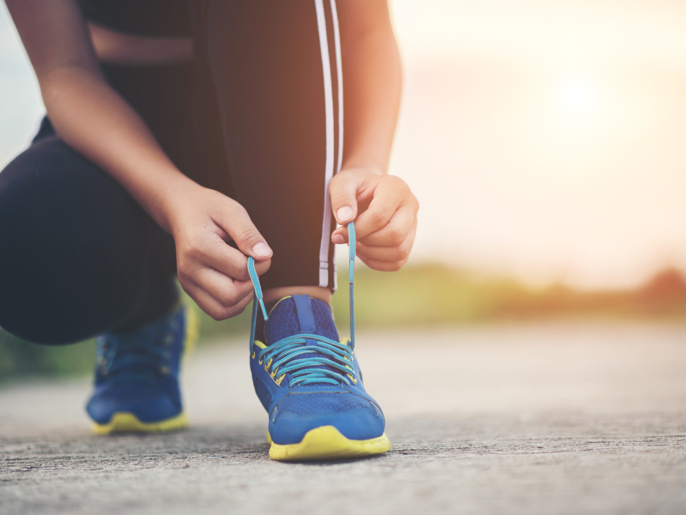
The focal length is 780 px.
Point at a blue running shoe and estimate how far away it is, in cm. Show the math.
Pixel: (312, 380)
Opposite edges: (251, 261), (338, 457)
Size in pixels = sqrt((338 - 251)^2 + (457 - 261)^2) = 214 px
Real size: about 17.0 cm
Distance = focal length * real size / size in pixels = 780 * 17.0 / 214 = 62.0 cm
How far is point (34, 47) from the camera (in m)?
0.743
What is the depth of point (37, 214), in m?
0.710
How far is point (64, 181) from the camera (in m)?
0.728
